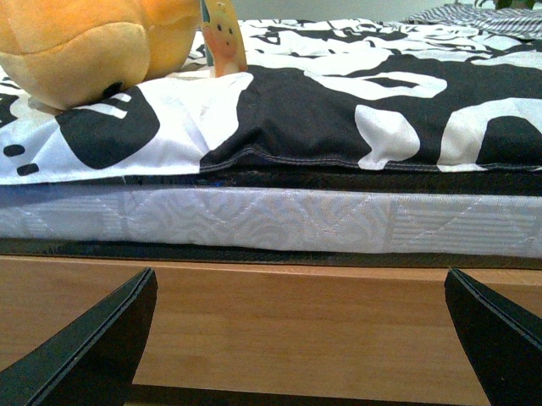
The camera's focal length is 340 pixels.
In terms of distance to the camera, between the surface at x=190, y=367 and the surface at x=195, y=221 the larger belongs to the surface at x=190, y=367.
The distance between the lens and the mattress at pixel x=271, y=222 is 26 cm.
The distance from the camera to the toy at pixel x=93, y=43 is 24 cm.
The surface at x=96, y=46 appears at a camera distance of 24 cm.
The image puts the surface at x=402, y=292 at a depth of 25 cm.
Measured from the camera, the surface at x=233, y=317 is 28 cm away.
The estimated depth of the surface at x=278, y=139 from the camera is 23 cm.
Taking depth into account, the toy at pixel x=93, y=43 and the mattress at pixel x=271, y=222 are 18 cm apart.
